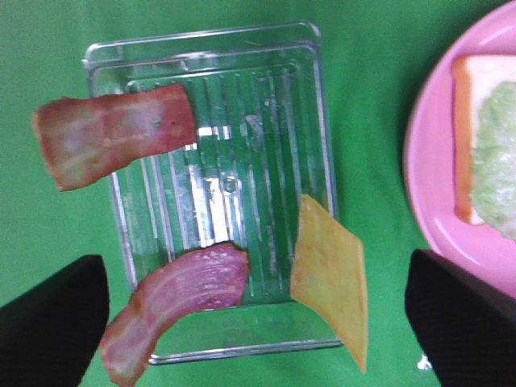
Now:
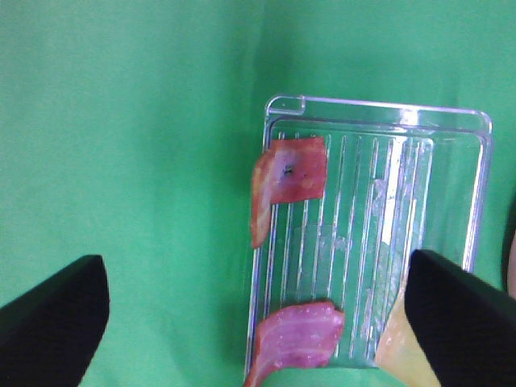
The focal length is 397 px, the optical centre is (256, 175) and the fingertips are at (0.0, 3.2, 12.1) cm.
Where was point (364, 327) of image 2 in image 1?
[272, 263]
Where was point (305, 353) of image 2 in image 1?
[216, 294]
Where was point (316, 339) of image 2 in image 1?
[223, 279]
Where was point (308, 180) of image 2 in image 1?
[176, 127]
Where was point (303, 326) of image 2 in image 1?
[207, 269]
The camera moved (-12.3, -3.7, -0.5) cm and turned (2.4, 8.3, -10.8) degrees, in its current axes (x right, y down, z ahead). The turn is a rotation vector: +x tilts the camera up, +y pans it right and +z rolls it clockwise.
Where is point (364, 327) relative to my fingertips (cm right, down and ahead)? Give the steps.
Match in image 1: (272, 263)
Lens distortion: small
With the camera's turn undone = (272, 263) rotated by (-2.4, -8.3, 10.8) degrees = (196, 277)
Disparity in x = 196 - 364 = -168 px
Pixels from centre = 196 - 256 = -60 px
Depth = (focal length * move right - pixels from centre * move ahead) / disparity = (397 * (-12.3) - (-60) * (-0.5)) / (-168) = (-4883.1 - 30) / (-168) = -4913.1 / (-168) = 29.2 cm
Right of the camera: about 7.8 cm
Down from the camera: about 11.1 cm
Offset = (right, down, depth) - fingertips = (7.8, 11.1, 29.2) - (0.0, 3.2, 12.1) = (7.8, 7.9, 17.1) cm
Between the fingers? no
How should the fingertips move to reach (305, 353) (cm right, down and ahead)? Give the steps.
Match in image 1: (216, 294)
Lens distortion: small
With the camera's turn undone = (216, 294) rotated by (-2.4, -8.3, 10.8) degrees = (132, 301)
Disparity in x = 132 - 305 = -173 px
Pixels from centre = 132 - 256 = -124 px
Depth = (focal length * move right - pixels from centre * move ahead) / disparity = (397 * (-12.3) - (-124) * (-0.5)) / (-173) = (-4883.1 - 62) / (-173) = -4945.1 / (-173) = 28.6 cm
Right of the camera = (x - centre x) * depth / focal length = (305 - 256) * 28.6 / 397 = 3.5 cm
Down from the camera = (y - centre y) * depth / focal length = (353 - 175) * 28.6 / 397 = 12.8 cm
Offset = (right, down, depth) - fingertips = (3.5, 12.8, 28.6) - (0.0, 3.2, 12.1) = (3.5, 9.6, 16.5) cm
Between the fingers? no
